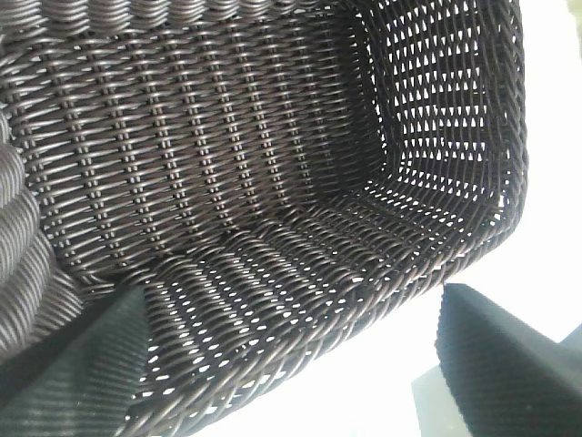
Operator: Where in the image do you see the basket, and how far from the camera (in millimetres)?
Robot: 274,182, 346 millimetres
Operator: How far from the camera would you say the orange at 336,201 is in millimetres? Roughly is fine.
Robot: not found
